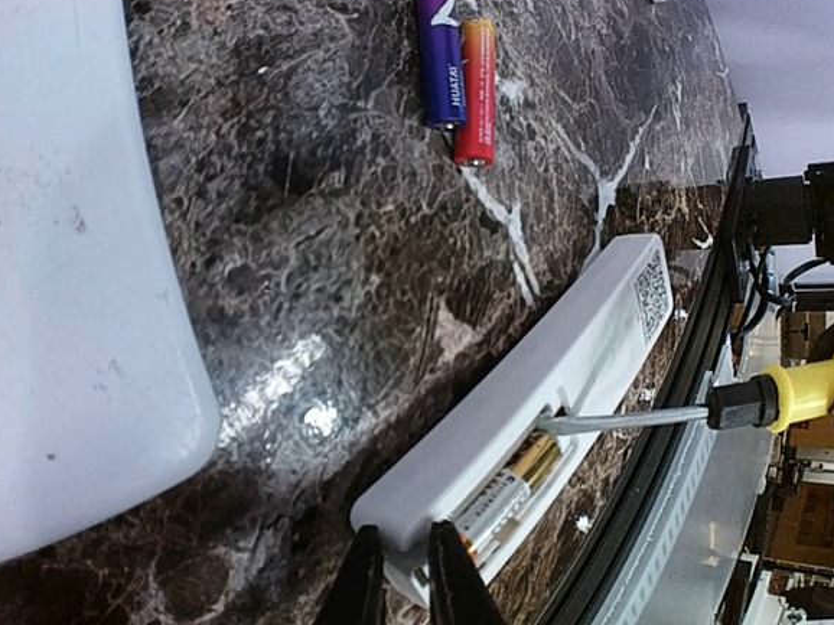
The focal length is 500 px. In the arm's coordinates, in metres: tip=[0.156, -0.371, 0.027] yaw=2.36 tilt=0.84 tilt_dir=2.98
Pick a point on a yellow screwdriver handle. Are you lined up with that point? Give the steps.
Yellow screwdriver handle: at (810, 387)
Where the gripper would land, going straight down: (408, 542)
Error right in the picture ≈ 0.084 m
Error up in the picture ≈ 0.024 m
Picture right, in the arm's axes = (cos(yaw), sin(yaw)) = (cos(2.36), sin(2.36)) = (-0.710, 0.704)
Picture up, in the arm's axes = (-sin(yaw), cos(yaw)) = (-0.704, -0.710)
Move = error right · picture right + error up · picture up = 0.084 · (-0.710, 0.704) + 0.024 · (-0.704, -0.710) = (-0.077, 0.042) m
New position = tip + move = (0.156, -0.371) + (-0.077, 0.042) = (0.079, -0.329) m
Length of the move = √((-0.077)² + 0.042²) = 0.088 m
Lined up (within 0.02 m)? 0.088 ≥ 0.02, so no
